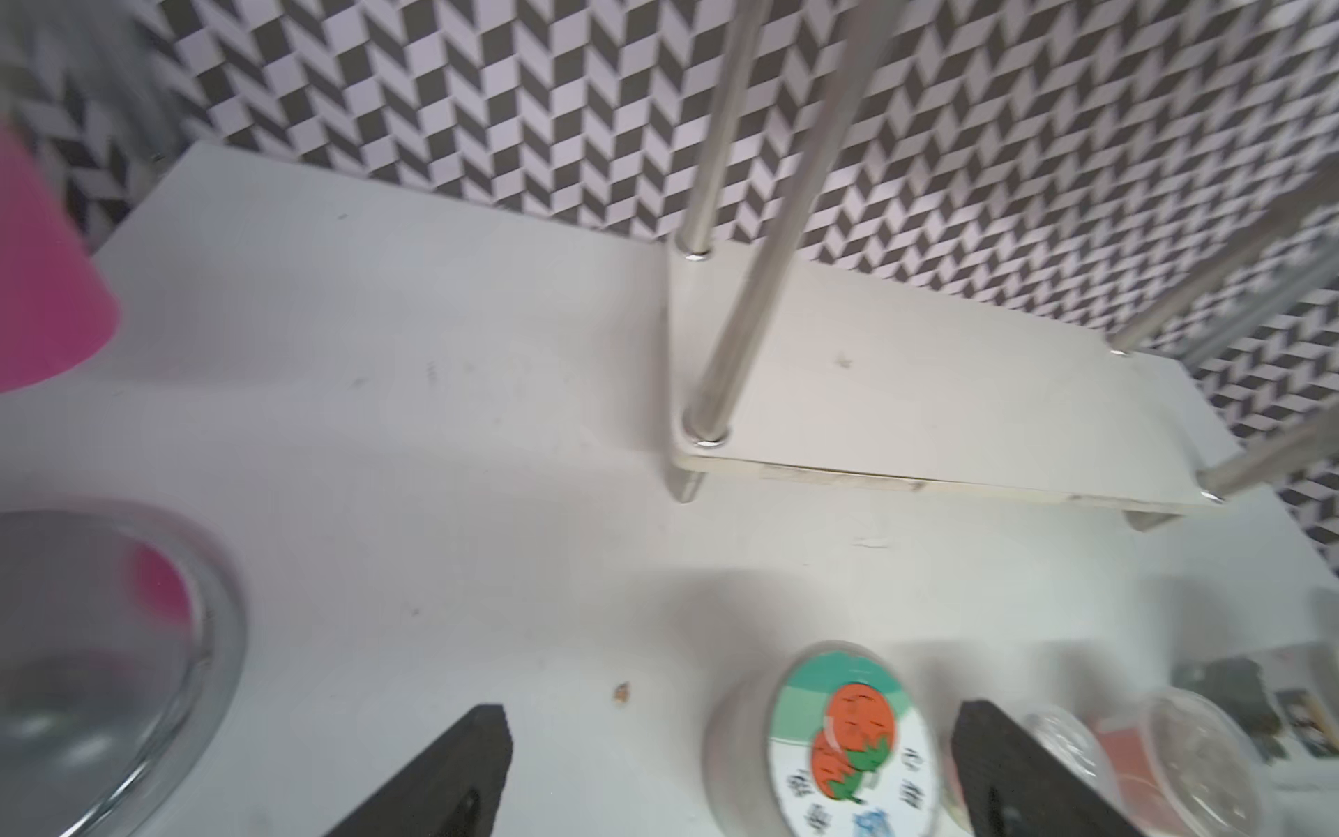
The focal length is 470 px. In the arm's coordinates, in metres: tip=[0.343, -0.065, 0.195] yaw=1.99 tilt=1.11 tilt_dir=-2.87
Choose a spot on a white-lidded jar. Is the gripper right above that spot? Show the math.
White-lidded jar: pixel (820, 757)
Spot straight below the gripper: (608, 769)
Gap right in the image ~ 0.074 m
Gap up in the image ~ 0.001 m
Image right, in the arm's axes = (cos(yaw), sin(yaw)) = (cos(1.99), sin(1.99)) = (-0.407, 0.913)
Image up, in the arm's axes = (-sin(yaw), cos(yaw)) = (-0.913, -0.407)
Move = gap right * image right + gap up * image up = 0.074 * (-0.407, 0.913) + 0.001 * (-0.913, -0.407) = (-0.031, 0.067) m
New position = tip + move = (0.343, -0.065) + (-0.031, 0.067) = (0.312, 0.002) m
Length of the move = sqrt((-0.031)**2 + 0.067**2) = 0.074 m
Lined up (within 0.02 m)? 0.074 >= 0.02, so no
